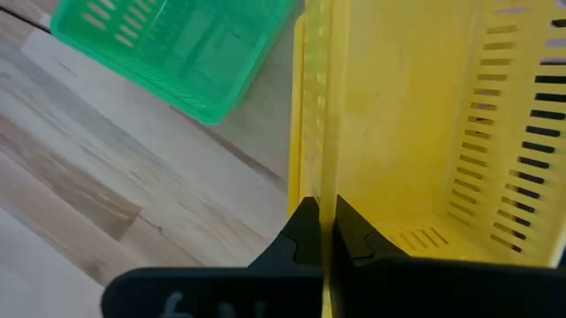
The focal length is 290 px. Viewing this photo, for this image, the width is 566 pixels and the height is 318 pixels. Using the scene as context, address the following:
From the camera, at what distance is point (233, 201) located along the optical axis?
25.8cm

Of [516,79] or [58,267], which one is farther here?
[58,267]

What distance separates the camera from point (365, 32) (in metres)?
0.178

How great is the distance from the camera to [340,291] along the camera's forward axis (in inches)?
2.84

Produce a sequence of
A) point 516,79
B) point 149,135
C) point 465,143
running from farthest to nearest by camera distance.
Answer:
point 149,135, point 465,143, point 516,79

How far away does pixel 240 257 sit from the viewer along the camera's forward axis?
259 mm

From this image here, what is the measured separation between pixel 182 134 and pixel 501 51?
25.2 centimetres

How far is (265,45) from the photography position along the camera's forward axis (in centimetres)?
18.0

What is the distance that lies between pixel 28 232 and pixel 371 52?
13.58 inches

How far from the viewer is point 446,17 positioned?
0.186m

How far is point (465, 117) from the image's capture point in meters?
0.204

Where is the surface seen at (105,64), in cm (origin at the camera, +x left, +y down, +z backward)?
(10.3, -5.5, -16.0)

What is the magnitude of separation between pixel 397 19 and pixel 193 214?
22.5cm

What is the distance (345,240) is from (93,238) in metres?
0.285

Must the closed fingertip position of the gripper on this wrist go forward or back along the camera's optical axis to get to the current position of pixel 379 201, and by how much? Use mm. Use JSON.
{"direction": "forward", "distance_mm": 99}

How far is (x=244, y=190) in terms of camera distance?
0.845 ft

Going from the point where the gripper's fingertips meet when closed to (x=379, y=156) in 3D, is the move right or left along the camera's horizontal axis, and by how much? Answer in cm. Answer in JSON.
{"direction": "right", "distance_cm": 5.4}

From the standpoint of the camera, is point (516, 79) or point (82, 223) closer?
point (516, 79)

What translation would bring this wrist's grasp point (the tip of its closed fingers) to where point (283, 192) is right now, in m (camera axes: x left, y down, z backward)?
(0.015, 0.010, -0.147)

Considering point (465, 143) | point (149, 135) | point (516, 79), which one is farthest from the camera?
point (149, 135)

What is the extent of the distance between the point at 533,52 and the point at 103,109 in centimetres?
33.3

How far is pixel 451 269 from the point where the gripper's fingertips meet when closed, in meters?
0.075

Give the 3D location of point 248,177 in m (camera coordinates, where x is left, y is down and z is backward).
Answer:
(0.035, 0.015, -0.257)

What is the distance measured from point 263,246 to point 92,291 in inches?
6.72

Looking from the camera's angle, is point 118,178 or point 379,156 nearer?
point 379,156

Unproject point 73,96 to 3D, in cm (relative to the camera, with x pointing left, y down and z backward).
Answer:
(20.2, -6.0, -26.5)

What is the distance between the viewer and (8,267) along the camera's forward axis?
272 millimetres
